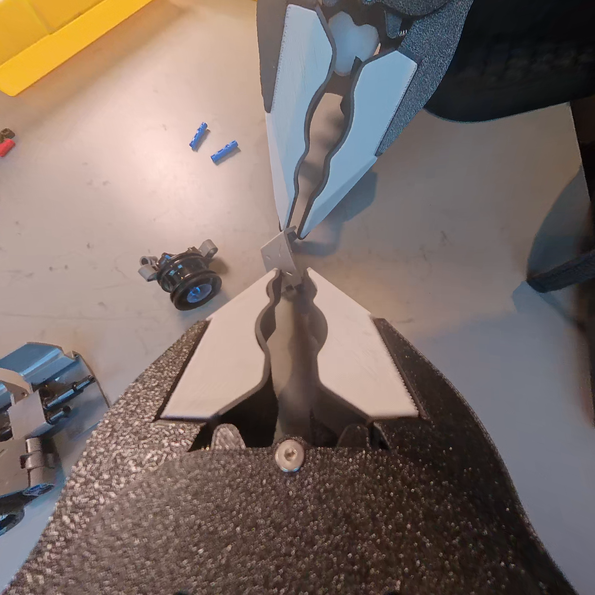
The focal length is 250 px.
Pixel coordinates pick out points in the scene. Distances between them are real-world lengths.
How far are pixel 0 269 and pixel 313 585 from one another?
0.826 ft

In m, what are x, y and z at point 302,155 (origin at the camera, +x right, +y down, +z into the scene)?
(0.003, -0.079, 0.138)

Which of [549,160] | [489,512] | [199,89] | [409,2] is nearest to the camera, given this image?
[489,512]

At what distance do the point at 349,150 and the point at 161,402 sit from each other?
5.67 inches

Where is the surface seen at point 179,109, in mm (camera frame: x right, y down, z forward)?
(-102, -162, 215)

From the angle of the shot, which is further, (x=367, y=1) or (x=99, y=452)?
(x=367, y=1)

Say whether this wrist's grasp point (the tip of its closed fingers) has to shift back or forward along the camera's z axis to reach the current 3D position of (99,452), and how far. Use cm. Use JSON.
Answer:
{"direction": "back", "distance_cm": 9.7}

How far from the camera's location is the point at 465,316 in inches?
6.22

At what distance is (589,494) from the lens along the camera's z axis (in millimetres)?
128

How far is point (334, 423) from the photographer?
0.241ft

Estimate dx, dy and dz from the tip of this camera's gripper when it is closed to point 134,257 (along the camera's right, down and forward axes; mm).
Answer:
(-113, -14, 20)

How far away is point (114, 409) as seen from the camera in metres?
0.067

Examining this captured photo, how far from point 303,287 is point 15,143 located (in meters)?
0.266

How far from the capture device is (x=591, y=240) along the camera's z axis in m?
0.173

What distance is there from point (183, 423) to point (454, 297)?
167mm

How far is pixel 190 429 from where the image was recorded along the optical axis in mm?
60

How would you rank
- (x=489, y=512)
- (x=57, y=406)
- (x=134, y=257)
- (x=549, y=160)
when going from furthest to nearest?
1. (x=549, y=160)
2. (x=134, y=257)
3. (x=57, y=406)
4. (x=489, y=512)

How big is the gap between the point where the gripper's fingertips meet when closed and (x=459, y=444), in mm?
113

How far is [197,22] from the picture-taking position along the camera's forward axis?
25.2cm

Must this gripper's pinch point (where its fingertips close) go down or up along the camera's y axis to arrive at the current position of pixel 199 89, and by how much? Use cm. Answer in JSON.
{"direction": "up", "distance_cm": 17.2}

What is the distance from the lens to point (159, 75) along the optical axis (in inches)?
9.00

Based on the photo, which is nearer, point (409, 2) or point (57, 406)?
point (409, 2)

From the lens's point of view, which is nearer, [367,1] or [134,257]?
[367,1]

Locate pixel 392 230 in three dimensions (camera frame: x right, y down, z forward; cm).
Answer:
(6.8, -4.8, 17.8)

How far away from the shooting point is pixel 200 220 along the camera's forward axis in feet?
0.596

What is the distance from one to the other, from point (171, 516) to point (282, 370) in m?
0.107

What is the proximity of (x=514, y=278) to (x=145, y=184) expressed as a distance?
27.3 centimetres
